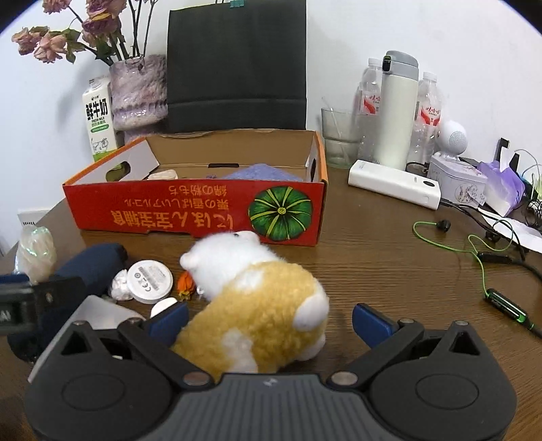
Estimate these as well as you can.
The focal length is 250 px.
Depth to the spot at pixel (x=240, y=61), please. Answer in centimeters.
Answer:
Seen from the camera, the spot at pixel (x=240, y=61) lies at a depth of 34.3 cm.
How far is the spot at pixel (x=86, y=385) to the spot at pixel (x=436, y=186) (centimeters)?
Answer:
Between the spot at pixel (x=86, y=385) and the spot at pixel (x=436, y=186), the distance is 44.1 cm.
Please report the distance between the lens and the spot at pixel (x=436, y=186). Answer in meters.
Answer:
From the lens, the spot at pixel (x=436, y=186) is about 0.331 m away.
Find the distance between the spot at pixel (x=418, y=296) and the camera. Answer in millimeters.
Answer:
Relative to the camera, the spot at pixel (x=418, y=296) sits at a depth of 199 mm.
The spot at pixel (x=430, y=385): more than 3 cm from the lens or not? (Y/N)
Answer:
Y
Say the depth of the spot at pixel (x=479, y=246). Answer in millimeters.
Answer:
The depth of the spot at pixel (x=479, y=246) is 255 mm.
